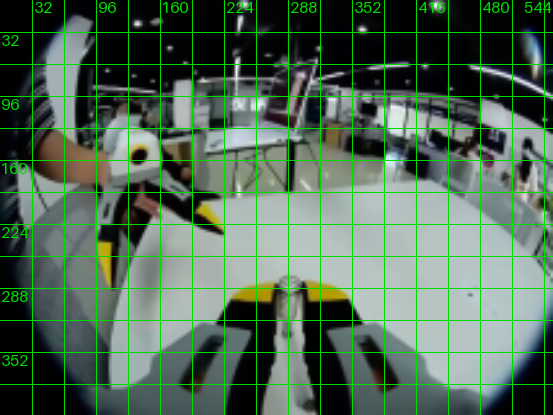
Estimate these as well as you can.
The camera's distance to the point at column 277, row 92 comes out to 24.4 inches.
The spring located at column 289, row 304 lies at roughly 4.6 inches from the camera.
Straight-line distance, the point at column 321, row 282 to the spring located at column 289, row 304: 6.1 inches.
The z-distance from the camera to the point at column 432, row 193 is 23.7 inches.
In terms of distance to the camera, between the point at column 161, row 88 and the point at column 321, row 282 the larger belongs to the point at column 161, row 88.
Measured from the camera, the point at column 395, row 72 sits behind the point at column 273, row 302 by 126.9 inches.
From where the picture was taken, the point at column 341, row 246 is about 12.9 inches away.
